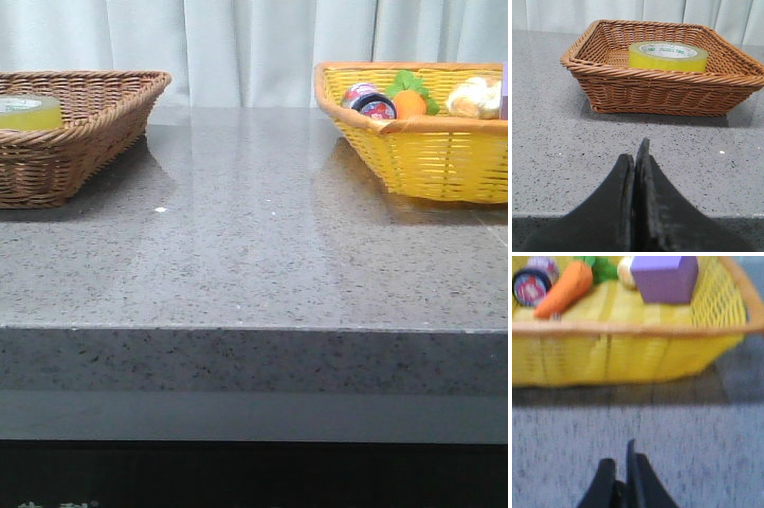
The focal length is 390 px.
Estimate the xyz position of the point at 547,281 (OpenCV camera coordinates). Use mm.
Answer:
(-112, -125, 476)

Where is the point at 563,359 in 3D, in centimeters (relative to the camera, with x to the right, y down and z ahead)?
(-5.4, -1.6, 27.8)

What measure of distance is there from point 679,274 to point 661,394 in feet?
0.617

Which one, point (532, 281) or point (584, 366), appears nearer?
point (584, 366)

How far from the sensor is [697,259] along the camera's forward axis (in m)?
0.513

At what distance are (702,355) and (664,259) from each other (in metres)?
0.200

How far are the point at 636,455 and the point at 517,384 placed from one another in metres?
0.214

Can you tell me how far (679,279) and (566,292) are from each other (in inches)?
5.48

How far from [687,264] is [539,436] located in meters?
0.289

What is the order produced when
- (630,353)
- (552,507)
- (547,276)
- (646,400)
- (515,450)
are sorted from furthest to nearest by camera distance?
(547,276), (646,400), (630,353), (515,450), (552,507)

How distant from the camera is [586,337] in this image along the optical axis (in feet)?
0.857

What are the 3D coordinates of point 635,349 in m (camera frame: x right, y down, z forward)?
(-0.002, -0.023, 0.271)

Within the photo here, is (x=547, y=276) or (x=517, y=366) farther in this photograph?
(x=547, y=276)

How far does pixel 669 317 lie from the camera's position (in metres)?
0.445

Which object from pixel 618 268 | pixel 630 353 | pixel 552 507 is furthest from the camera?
pixel 618 268

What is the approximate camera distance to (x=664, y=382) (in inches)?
12.94

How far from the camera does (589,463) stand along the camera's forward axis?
24.0 centimetres

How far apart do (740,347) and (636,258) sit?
0.166m

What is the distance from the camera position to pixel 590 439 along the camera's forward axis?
261mm

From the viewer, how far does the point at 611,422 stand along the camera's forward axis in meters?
0.277

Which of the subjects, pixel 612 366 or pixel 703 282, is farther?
pixel 703 282

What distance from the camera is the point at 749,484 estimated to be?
0.225 metres

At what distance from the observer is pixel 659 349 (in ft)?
0.892
